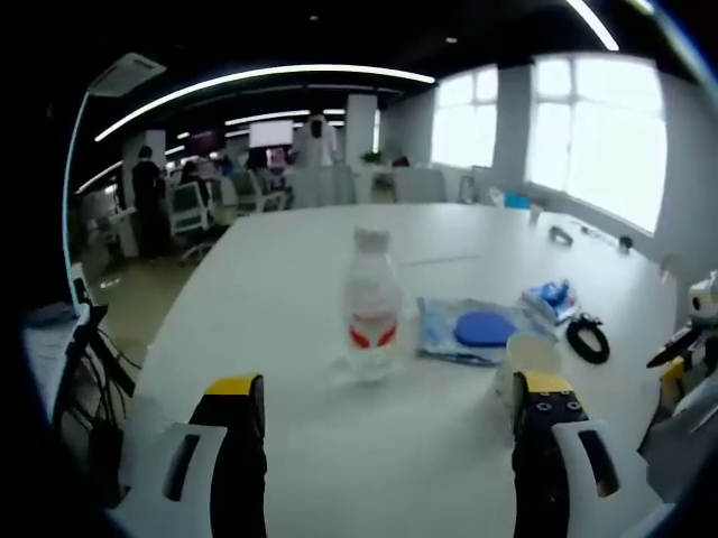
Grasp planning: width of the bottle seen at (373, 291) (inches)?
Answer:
1.9 inches
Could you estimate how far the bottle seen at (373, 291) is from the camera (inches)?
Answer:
7.8 inches
